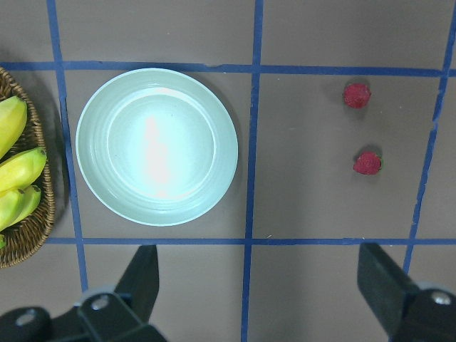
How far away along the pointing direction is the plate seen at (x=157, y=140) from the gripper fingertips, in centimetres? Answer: About 26.9 centimetres
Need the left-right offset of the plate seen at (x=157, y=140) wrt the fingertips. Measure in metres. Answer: Left 0.113 metres
